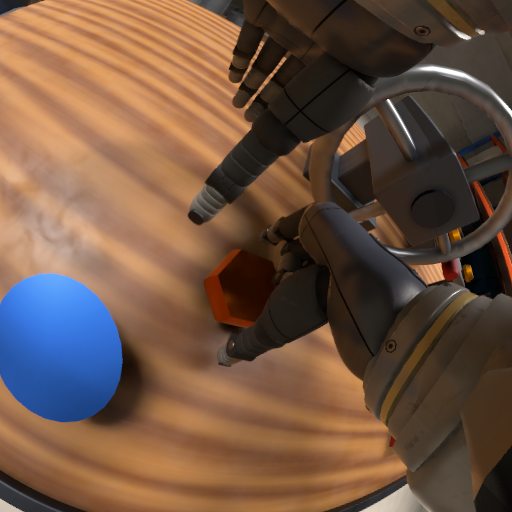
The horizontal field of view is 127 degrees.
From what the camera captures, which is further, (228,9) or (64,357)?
(228,9)

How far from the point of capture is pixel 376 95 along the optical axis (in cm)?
14.3

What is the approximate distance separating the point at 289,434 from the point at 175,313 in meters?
0.170

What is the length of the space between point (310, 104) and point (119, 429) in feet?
0.726

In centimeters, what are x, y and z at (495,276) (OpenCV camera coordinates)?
(479.3, 41.0, 283.9)

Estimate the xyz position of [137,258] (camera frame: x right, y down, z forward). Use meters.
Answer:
(-0.093, 0.002, 0.165)

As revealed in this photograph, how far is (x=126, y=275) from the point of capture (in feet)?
0.514

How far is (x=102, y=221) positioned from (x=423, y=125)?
0.336 metres

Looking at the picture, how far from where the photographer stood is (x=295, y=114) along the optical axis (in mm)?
76

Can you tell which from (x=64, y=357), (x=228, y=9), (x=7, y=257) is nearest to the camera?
(x=64, y=357)

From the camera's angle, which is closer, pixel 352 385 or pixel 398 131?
pixel 398 131

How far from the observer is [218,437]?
5.95 inches

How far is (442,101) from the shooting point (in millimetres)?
3588

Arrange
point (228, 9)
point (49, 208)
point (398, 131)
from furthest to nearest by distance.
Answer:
1. point (228, 9)
2. point (398, 131)
3. point (49, 208)

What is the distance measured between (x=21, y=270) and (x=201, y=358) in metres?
0.159

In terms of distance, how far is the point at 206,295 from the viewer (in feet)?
0.623

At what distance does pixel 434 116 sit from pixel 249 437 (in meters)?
7.214

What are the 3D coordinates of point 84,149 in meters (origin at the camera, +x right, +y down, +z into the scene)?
(-0.159, -0.098, 0.157)

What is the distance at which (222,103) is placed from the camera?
28.2 cm

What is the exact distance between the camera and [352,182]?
321mm

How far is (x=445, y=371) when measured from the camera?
0.037 m

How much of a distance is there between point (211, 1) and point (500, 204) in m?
2.819

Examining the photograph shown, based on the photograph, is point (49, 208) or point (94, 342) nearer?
point (94, 342)
